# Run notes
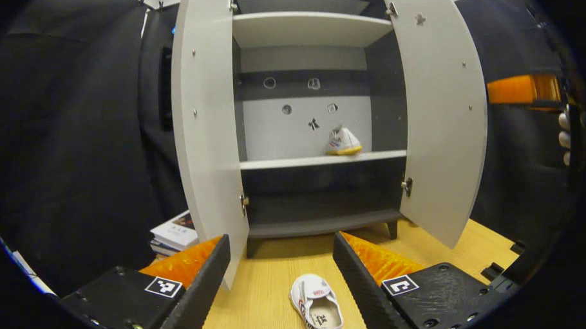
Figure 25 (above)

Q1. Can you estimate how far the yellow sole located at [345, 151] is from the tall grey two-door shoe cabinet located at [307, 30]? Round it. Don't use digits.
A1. Seventeen inches

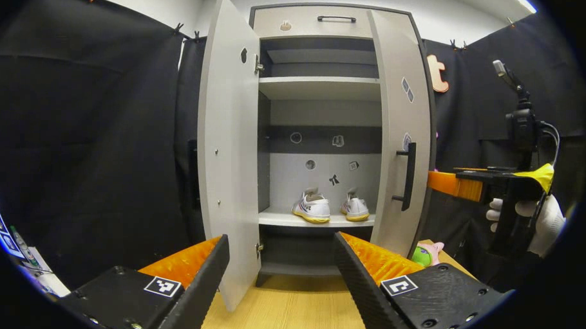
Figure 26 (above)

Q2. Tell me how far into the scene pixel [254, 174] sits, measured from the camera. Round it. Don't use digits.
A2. Twenty-one inches

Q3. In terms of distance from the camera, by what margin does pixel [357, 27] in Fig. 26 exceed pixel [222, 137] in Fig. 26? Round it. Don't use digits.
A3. Four inches

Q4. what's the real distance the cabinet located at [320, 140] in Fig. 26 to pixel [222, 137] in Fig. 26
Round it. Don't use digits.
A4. Twenty inches

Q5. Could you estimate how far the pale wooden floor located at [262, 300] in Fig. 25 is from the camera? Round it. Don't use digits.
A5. Fifteen inches

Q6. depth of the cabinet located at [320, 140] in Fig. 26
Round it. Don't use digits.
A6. Thirty inches

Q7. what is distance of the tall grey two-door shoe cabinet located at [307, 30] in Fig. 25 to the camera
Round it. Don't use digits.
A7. Nineteen inches

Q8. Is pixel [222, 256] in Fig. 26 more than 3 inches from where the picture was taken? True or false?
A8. True

